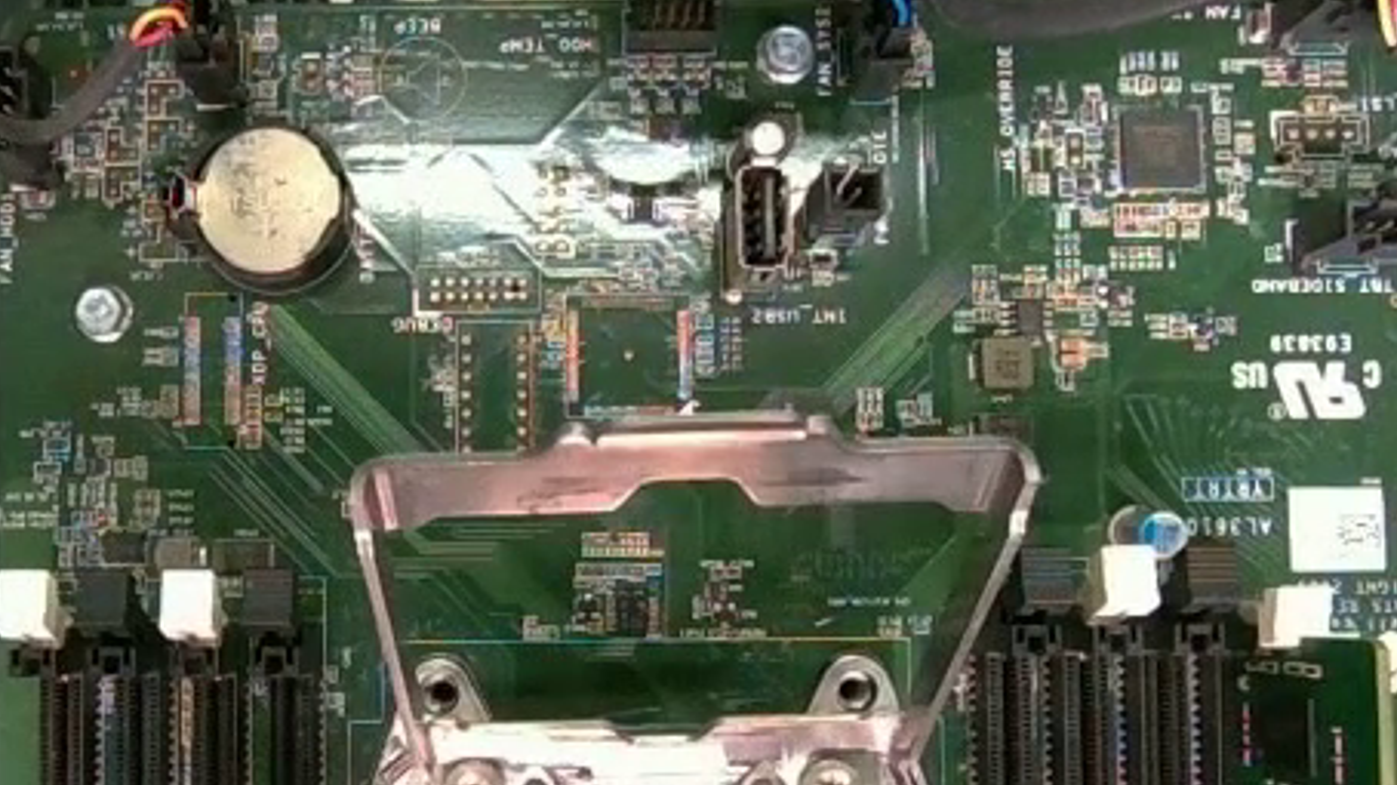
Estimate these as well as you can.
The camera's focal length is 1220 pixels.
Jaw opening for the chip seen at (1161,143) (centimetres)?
Close to 1.2 cm.
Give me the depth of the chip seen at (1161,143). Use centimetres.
Depth: 16.7 cm.
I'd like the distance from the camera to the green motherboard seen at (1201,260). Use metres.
Its depth is about 0.167 m.
